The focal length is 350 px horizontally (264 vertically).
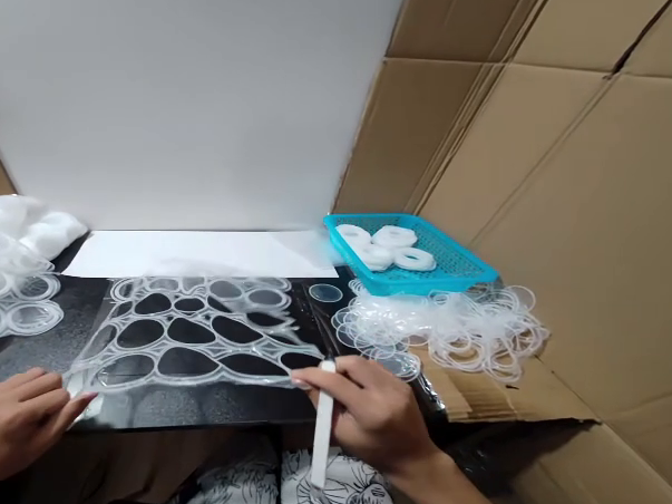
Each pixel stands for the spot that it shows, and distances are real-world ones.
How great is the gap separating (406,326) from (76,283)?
503mm

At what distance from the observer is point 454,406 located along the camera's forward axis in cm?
44.3

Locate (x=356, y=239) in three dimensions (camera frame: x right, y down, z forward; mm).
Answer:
(34, -29, 698)

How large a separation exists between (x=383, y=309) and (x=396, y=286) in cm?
6.1

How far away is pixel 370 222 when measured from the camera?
75.3 cm

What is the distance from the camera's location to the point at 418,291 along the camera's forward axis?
593mm

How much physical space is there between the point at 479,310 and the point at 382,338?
16.4cm

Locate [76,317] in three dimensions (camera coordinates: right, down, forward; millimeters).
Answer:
(-357, 121, 406)

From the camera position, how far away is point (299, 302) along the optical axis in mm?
550

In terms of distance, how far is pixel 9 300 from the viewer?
0.372 m

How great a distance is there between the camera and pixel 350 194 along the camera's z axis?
0.719 meters

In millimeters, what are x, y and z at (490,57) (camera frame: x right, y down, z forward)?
(204, -361, 588)

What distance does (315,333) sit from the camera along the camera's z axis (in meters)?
0.499

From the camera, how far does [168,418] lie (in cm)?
32.5

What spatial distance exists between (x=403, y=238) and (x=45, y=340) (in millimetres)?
656

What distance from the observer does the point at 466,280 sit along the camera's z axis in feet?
2.080
